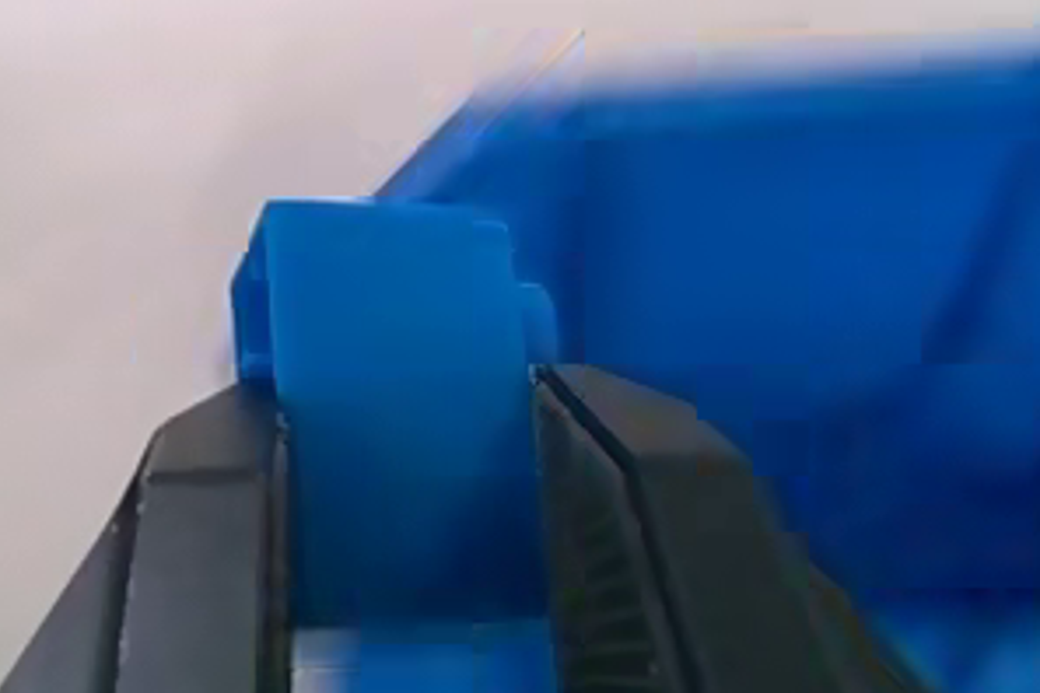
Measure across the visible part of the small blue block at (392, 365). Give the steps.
True span ≈ 3.0 cm
Opposite edges: (392, 204), (392, 621)
Span in pixels = 621 − 204 = 417 px
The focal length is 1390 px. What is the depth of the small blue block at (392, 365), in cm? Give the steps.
Distance from the camera = focal length × true span / span in pixels = 1390 × 3.0 / 417 = 10.0 cm
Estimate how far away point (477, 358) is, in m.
0.10
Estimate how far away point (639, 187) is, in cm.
22.6
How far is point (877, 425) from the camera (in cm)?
26.5
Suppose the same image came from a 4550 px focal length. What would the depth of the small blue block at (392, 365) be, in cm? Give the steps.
Distance from the camera = focal length × true span / span in pixels = 4550 × 3.0 / 417 = 32.7 cm
